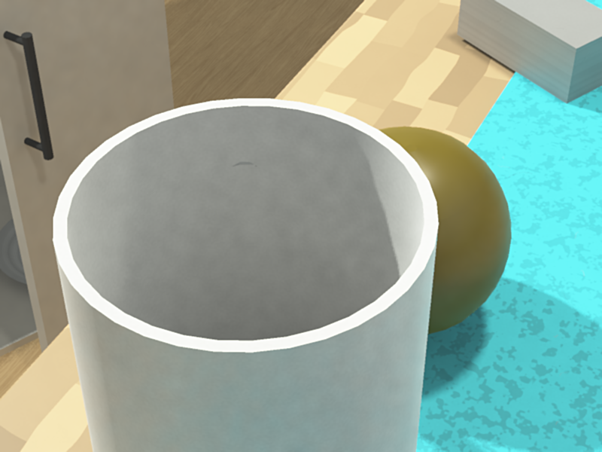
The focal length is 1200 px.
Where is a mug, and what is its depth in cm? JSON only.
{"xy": [248, 267], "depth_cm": 33.4}
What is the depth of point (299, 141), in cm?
30.3
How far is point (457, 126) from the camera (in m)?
0.482
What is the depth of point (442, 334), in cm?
39.3
